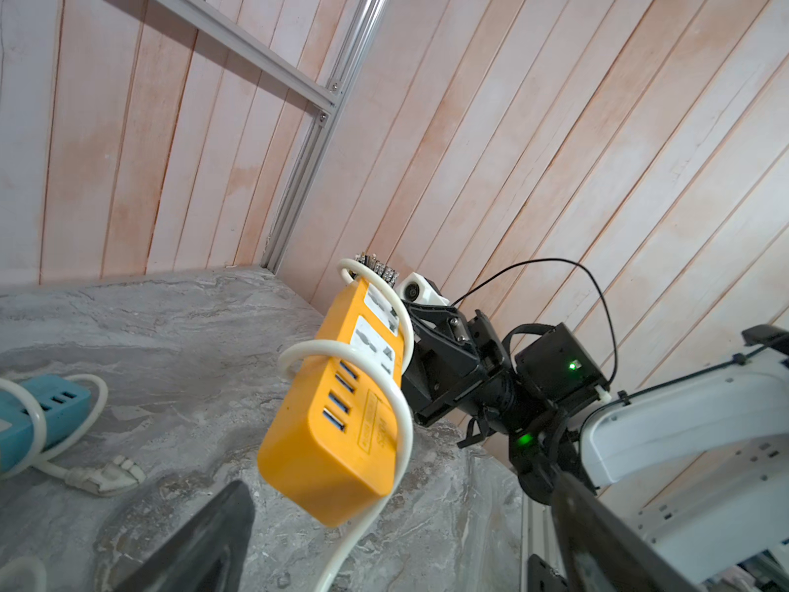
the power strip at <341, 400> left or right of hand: left
